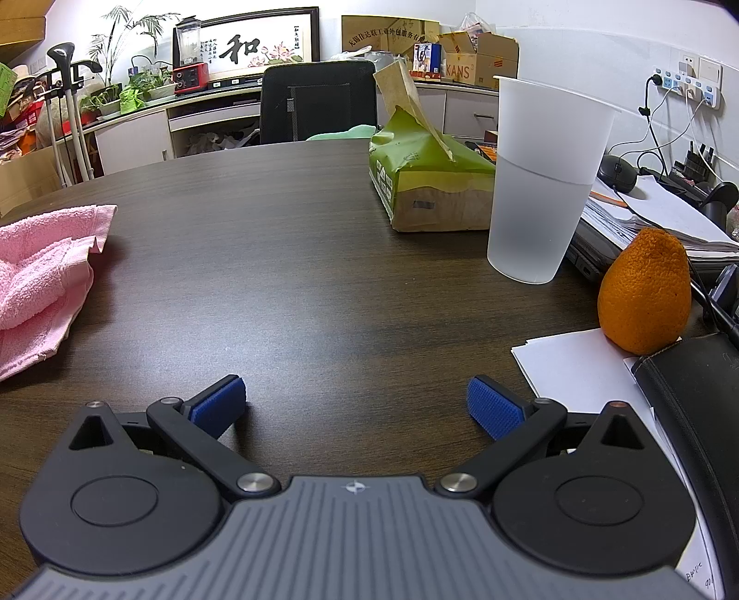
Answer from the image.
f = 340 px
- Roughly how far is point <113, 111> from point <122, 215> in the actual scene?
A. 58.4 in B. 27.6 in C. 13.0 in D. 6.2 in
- A
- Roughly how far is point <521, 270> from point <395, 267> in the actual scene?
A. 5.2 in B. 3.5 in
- B
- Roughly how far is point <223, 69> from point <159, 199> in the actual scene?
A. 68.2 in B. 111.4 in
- A
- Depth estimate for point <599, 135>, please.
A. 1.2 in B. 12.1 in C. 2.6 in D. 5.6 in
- D
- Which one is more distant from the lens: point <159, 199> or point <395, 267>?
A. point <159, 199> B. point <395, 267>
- A
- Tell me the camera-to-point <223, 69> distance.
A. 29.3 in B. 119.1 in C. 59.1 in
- C
